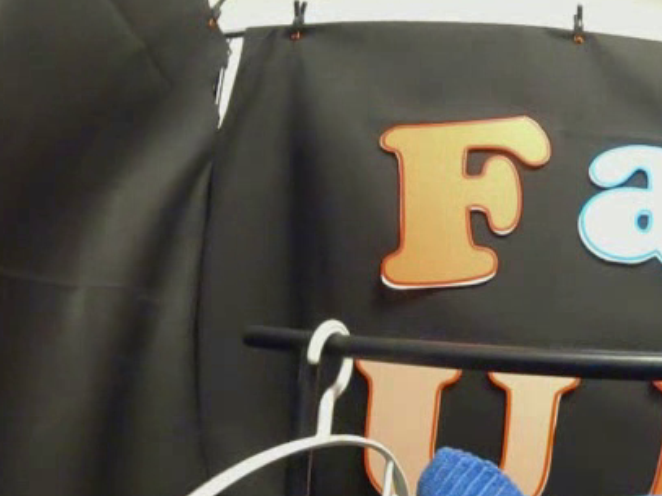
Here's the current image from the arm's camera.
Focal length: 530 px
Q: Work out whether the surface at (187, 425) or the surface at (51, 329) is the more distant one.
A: The surface at (187, 425) is the farther one.
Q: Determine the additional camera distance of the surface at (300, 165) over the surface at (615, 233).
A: 0.23 m farther.
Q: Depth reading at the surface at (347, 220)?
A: Its depth is about 0.85 m.
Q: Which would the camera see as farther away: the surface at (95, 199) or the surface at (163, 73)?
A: The surface at (163, 73) is farther.
